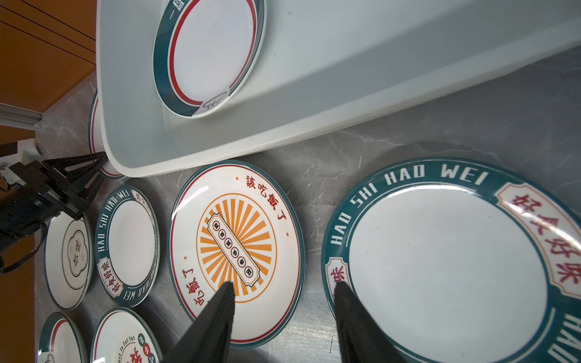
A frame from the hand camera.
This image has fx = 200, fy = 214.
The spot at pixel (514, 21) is 0 inches above the table.
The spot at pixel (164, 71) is 1 inch above the table.
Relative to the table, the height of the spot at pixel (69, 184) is 3 inches.
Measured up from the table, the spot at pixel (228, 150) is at 4 inches.
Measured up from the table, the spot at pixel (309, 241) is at 0 inches.
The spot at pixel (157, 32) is 1 inch above the table.
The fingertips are 5 inches off the table.
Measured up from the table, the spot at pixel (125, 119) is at 3 inches.
